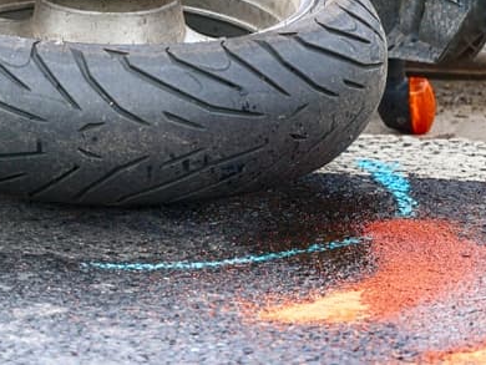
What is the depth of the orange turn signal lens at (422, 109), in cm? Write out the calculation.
Edge pixels: (419, 76), (424, 135)
True span ≈ 11.5 cm
Span in pixels = √((424 − 419)² + (135 − 76)²) = 59 px
Focal length ≈ 3390 px
Depth = focal length × true span ÷ span in pixels = 3390 × 11.5 ÷ 59 = 660.8 cm
